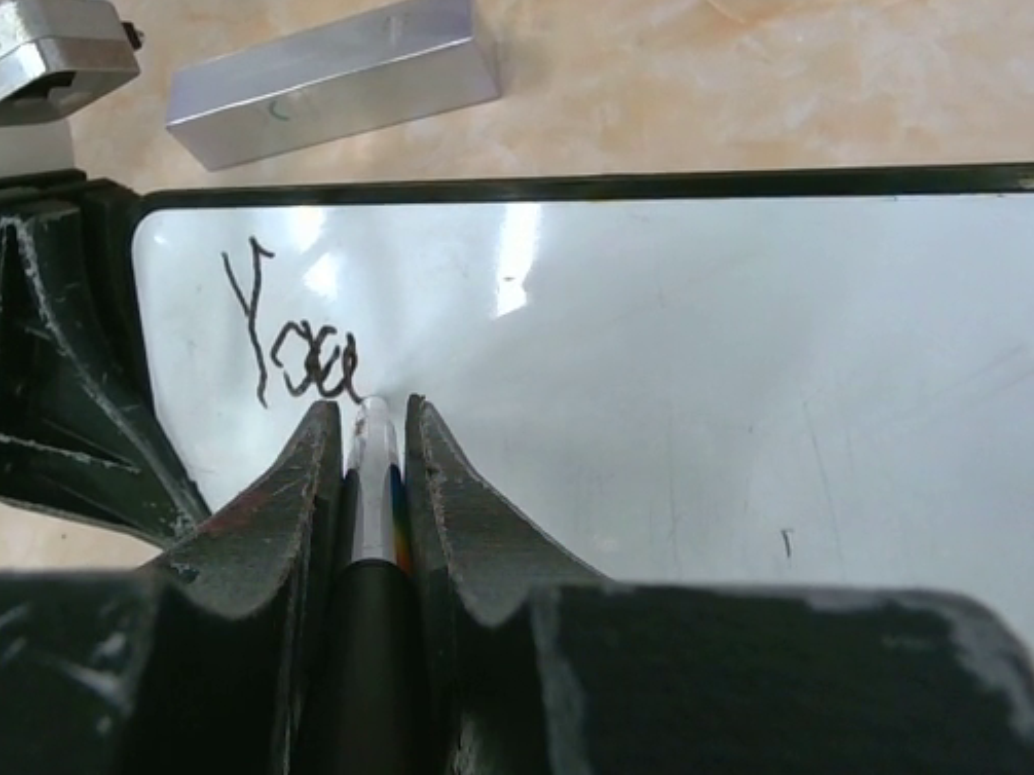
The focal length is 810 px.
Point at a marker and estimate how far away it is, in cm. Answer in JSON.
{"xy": [366, 724], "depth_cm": 8.4}
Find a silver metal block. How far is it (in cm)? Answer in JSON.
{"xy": [408, 60], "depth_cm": 37.2}
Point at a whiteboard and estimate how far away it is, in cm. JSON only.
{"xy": [718, 389], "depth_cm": 18.1}
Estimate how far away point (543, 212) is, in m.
0.19
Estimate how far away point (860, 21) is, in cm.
33.8
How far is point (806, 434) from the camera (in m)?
0.17
